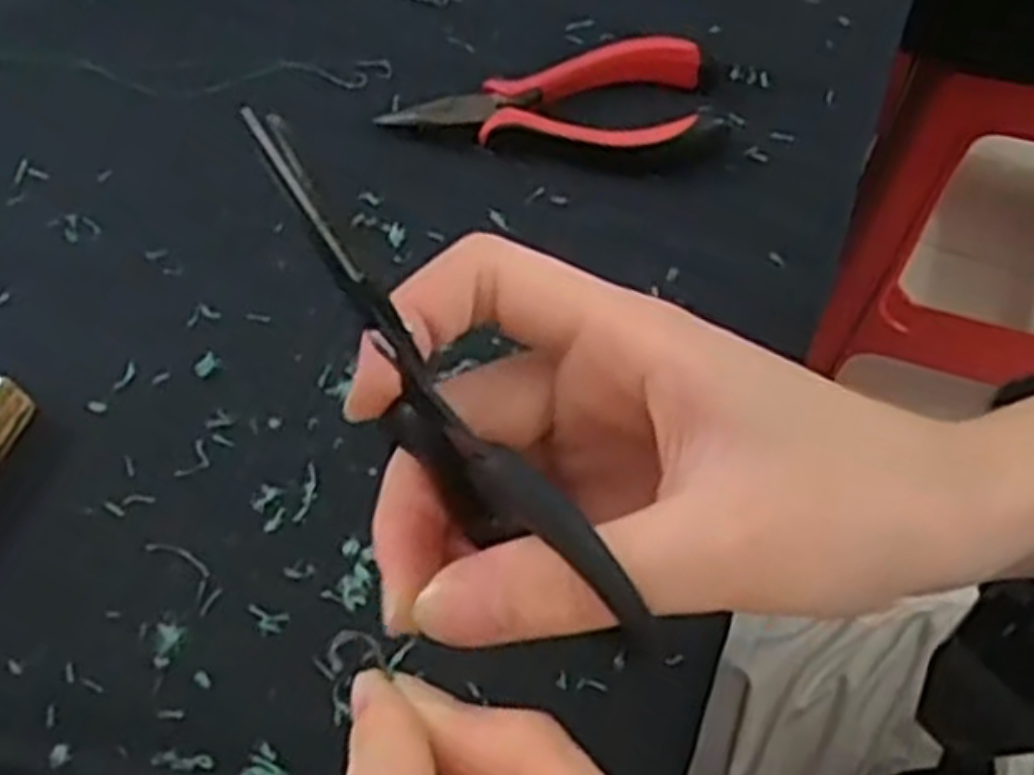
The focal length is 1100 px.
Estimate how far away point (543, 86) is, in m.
0.380
